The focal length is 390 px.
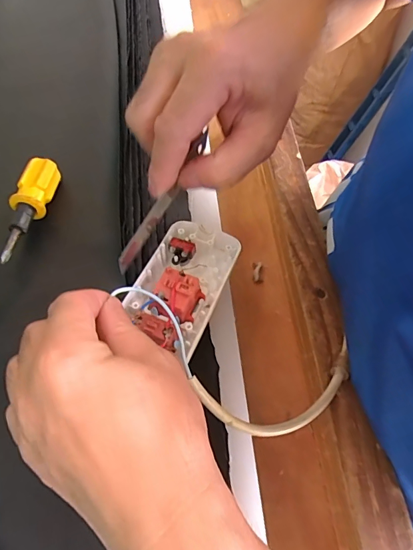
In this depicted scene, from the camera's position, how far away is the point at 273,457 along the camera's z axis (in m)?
0.301

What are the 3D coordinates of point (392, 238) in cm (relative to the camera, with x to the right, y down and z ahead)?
(11.3, -2.3, 23.9)

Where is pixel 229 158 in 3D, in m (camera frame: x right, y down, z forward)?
(0.013, -0.067, 0.223)

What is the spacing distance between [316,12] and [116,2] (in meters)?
0.326

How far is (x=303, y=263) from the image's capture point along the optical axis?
348 millimetres

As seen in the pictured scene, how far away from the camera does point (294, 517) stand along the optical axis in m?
0.289

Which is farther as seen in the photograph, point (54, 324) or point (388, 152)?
point (388, 152)

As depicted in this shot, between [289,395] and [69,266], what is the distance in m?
0.209

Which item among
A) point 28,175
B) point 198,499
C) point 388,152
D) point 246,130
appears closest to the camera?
point 198,499

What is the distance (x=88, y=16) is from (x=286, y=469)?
523 mm

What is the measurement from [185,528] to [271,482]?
175 millimetres

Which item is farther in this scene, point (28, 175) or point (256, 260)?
point (256, 260)

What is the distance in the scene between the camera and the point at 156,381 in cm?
16.8

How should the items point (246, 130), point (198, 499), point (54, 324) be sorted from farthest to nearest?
point (246, 130), point (54, 324), point (198, 499)

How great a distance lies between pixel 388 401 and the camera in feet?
0.828

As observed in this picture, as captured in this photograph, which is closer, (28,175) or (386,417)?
(386,417)

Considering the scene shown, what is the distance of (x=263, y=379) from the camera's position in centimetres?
33.8

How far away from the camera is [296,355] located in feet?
1.137

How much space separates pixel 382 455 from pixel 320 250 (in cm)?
16.8

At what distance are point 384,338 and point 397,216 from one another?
0.077m

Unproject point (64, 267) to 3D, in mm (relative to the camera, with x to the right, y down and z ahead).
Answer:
(-110, -6, 300)

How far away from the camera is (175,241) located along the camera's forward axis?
28.9 cm

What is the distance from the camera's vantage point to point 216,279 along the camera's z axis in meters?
0.296
